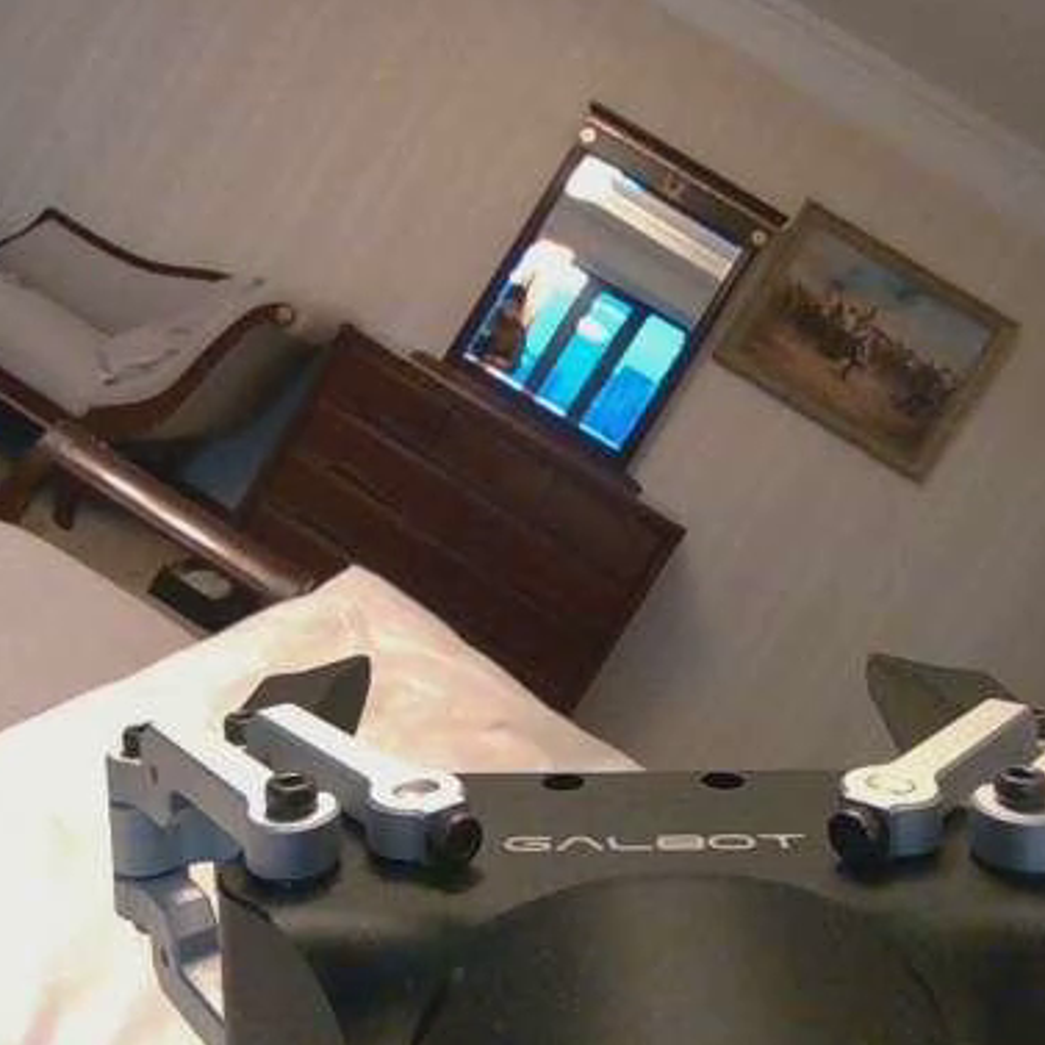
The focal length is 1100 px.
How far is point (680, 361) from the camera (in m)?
3.552
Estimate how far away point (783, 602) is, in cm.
357.1
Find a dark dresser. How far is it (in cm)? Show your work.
Location: (400, 475)
Edge pixels: (294, 422), (630, 612)
Size in the image = √((630 − 294)² + (612 − 422)²) = 386 px
Real size ≈ 110.0 cm
Distance = focal length × real size / size in the image = 1100 × 110.0 / 386 = 313.5 cm
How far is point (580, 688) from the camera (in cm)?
311.2
